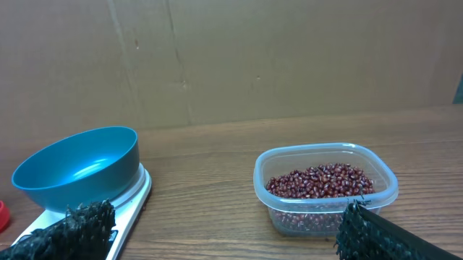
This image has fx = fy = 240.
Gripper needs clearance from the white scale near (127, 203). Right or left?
right
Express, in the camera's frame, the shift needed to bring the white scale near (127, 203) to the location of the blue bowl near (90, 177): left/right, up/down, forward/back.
left by 2.0 cm; up by 5.2 cm; back by 6.1 cm
